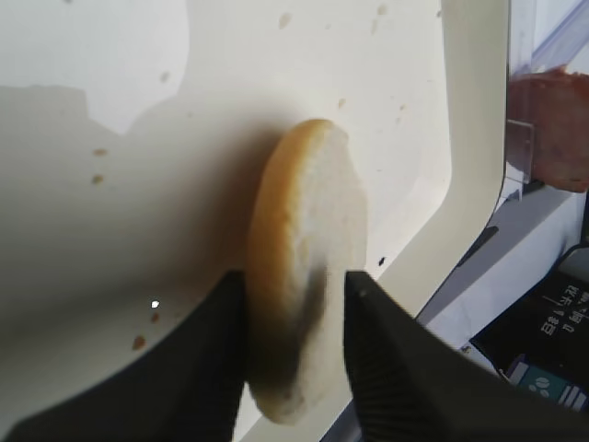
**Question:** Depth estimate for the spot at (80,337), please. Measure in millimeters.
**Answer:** 122 mm

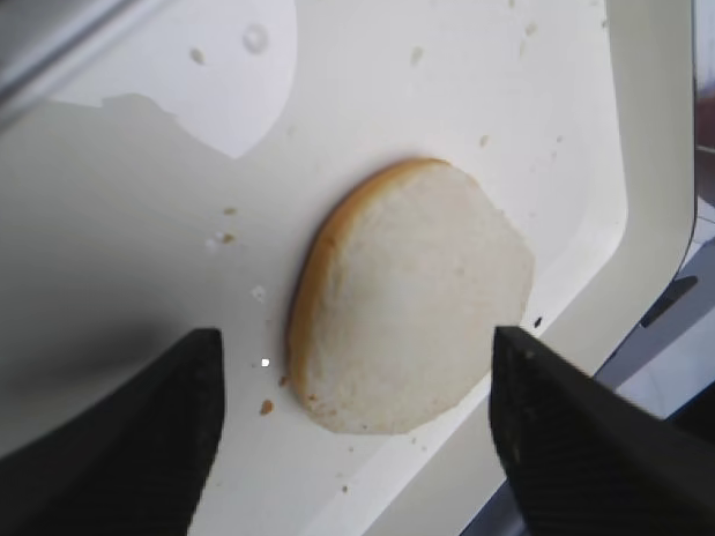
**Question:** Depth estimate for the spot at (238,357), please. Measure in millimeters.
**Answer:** 151 mm

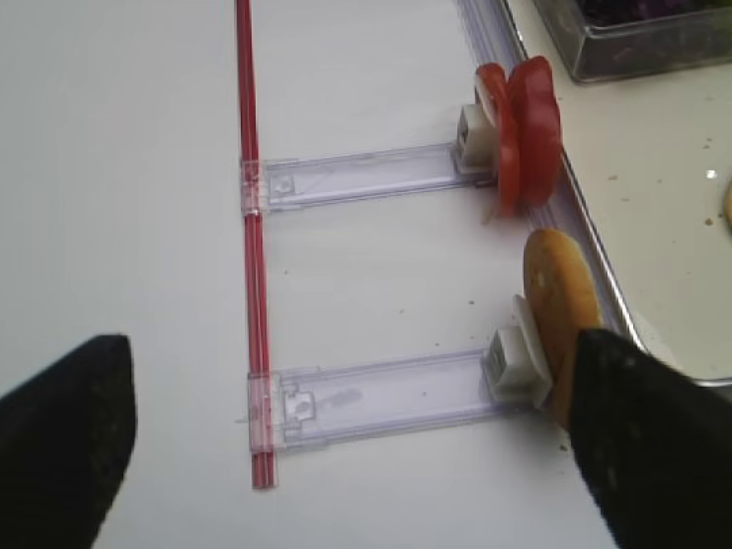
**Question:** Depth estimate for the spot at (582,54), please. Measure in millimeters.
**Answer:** 412 mm

